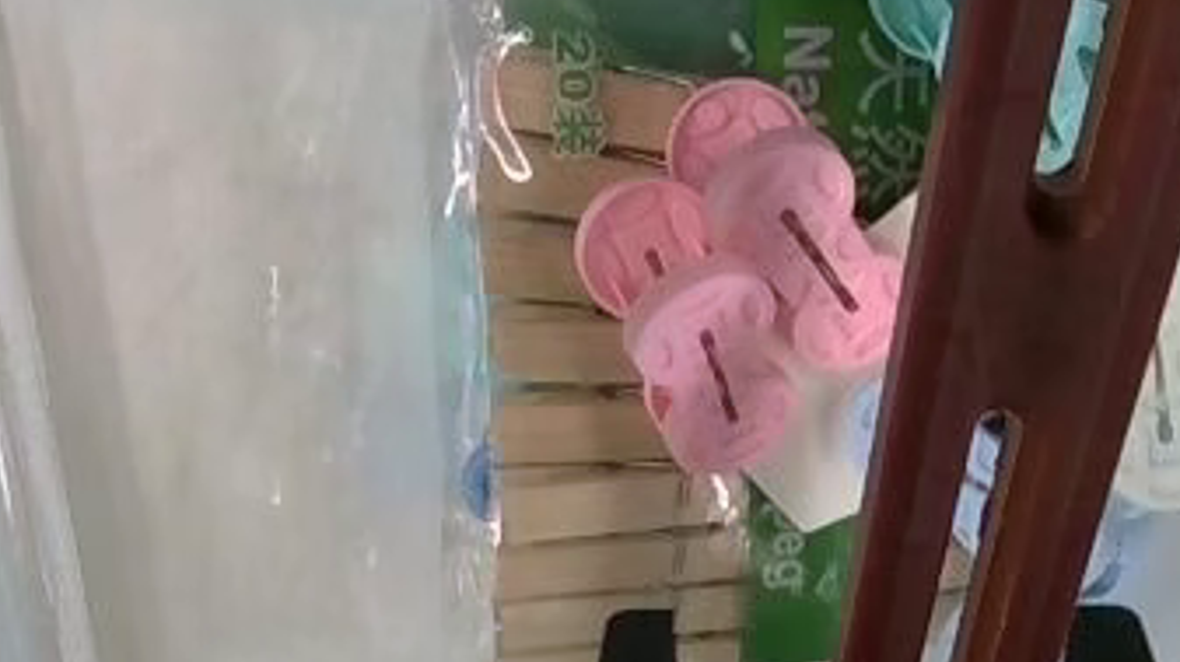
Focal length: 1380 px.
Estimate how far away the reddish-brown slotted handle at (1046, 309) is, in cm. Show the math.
True size ≈ 2.1 cm
Endpoints: (909, 275), (1154, 336)
Apparent size = √((1154 − 909)² + (336 − 275)²) = 252 px
Depth = focal length × true size / apparent size = 1380 × 2.1 / 252 = 11.5 cm
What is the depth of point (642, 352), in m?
0.23
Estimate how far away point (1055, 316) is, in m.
0.12
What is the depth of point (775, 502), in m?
0.27
